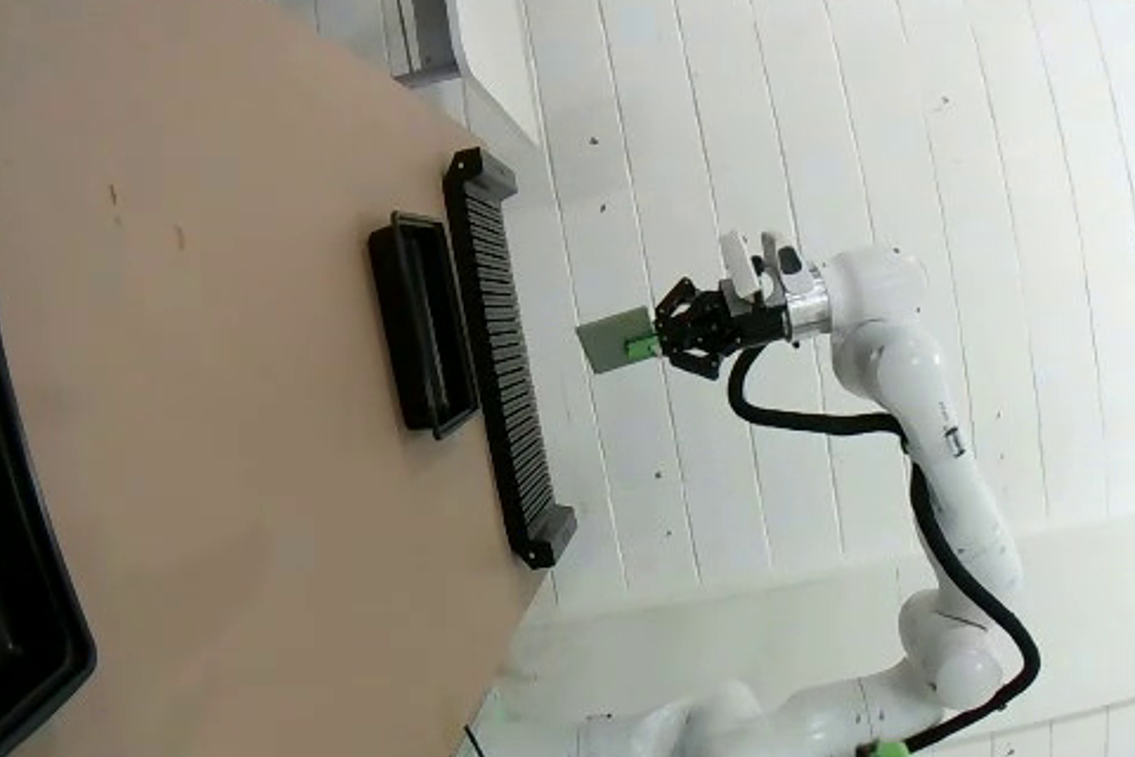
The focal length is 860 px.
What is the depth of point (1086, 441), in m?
2.077
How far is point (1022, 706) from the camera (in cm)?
218.3
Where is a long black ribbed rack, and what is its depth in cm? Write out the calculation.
Position in the image: (478, 183)
Endpoints: (472, 149), (546, 566)
Span in pixels = sqrt((546 - 472)^2 + (566 - 149)^2) = 424 px
Real span ≈ 48.1 cm
Distance = focal length * real span / span in pixels = 860 * 48.1 / 424 = 97.6 cm
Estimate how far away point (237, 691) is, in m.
0.388
